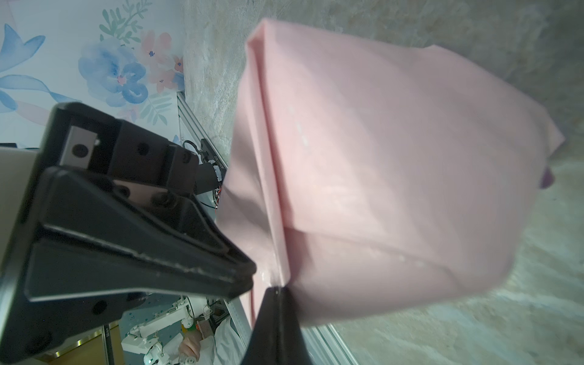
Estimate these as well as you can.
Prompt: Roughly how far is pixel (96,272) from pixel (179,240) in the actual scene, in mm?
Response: Around 30 millimetres.

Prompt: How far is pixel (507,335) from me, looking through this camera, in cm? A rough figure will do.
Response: It's roughly 14 centimetres from the lens.

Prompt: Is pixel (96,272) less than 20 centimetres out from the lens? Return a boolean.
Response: True

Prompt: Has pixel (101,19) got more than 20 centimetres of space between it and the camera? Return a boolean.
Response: True

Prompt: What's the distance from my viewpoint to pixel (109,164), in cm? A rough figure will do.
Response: Roughly 11 centimetres.

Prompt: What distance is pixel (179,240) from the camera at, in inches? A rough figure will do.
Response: I'd estimate 3 inches.

